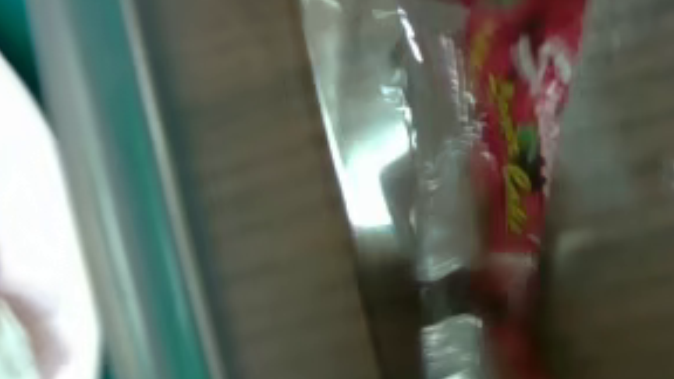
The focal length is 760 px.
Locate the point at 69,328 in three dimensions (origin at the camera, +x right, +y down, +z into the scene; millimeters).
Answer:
(-66, 35, 195)

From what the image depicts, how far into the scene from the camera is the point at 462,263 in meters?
0.169

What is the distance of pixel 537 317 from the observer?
192 mm

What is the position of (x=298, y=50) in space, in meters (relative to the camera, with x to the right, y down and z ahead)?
(-0.009, -0.035, 0.201)

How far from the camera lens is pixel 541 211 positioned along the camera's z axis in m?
0.174

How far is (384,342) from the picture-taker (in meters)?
0.200

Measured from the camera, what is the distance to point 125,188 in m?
0.197

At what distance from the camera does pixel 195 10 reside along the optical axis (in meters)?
0.203

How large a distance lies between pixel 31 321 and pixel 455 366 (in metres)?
0.110

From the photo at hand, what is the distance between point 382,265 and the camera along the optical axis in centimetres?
19.8

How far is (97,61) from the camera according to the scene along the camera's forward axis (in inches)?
7.90

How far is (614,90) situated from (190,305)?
12.0cm

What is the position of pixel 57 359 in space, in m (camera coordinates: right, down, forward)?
(-0.070, 0.044, 0.199)

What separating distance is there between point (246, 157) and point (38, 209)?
5.2 centimetres

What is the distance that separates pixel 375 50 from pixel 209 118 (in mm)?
50

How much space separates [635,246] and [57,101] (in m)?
0.149

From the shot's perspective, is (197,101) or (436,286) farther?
(197,101)

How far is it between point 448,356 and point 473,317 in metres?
0.011

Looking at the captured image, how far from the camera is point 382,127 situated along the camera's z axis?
18.7cm

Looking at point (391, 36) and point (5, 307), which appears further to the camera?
point (5, 307)

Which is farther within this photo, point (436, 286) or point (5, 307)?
point (5, 307)
